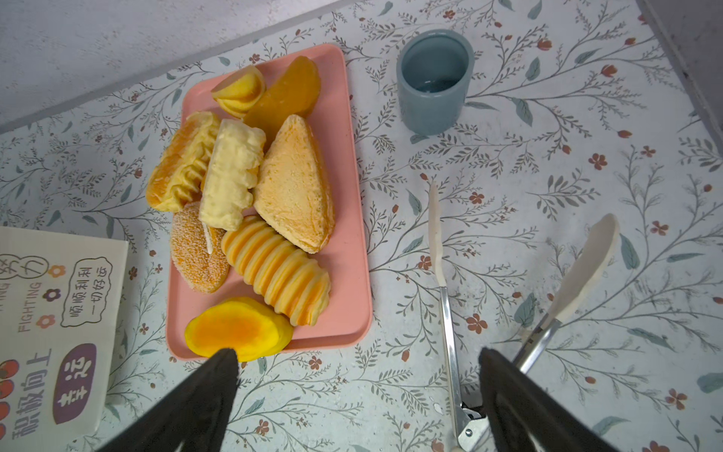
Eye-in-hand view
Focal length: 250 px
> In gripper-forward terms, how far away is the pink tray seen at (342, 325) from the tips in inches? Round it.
6
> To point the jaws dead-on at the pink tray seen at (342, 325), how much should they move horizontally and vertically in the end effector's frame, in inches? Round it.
left by 1; down by 6
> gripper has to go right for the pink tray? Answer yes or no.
No.
